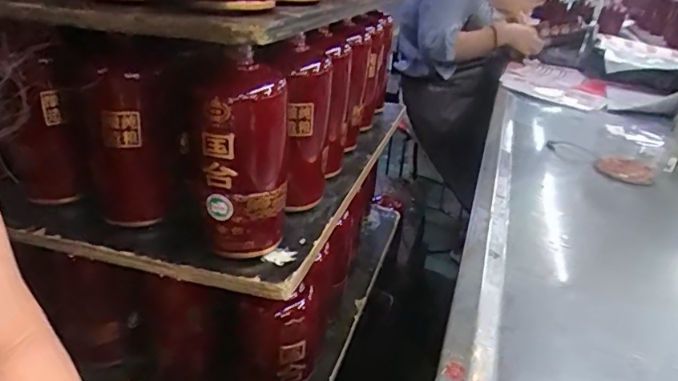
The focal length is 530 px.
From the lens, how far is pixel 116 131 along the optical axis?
46.2 cm

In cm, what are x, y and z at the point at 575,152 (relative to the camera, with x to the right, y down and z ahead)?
(43.8, -7.1, 97.9)

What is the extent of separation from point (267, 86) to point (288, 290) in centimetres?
17.2

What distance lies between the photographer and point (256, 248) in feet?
1.551

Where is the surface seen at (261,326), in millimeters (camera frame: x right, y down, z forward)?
(-73, 128, 499)

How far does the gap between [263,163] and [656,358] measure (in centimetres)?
126.6

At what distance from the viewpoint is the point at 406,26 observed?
4.954ft

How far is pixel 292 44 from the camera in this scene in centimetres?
51.4

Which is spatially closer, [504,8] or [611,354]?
[611,354]

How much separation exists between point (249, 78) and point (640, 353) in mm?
1383

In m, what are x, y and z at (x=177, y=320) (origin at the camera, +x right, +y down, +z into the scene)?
(-0.165, 0.133, 0.540)

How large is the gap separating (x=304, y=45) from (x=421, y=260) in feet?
4.166

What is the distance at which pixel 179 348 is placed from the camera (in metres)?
0.554

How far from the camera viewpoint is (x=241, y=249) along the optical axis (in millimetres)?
469

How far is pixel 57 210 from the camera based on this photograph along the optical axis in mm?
605

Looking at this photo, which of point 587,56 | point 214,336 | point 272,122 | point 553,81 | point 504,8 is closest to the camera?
point 272,122

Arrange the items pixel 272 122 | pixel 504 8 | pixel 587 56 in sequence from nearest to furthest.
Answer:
pixel 272 122 < pixel 504 8 < pixel 587 56

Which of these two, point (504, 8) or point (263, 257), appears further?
point (504, 8)

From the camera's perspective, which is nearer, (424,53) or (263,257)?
(263,257)

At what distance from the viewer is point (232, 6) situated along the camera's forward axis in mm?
419

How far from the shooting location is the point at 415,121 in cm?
168.5

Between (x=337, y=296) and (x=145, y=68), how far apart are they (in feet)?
1.212

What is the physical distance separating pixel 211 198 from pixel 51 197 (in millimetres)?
225
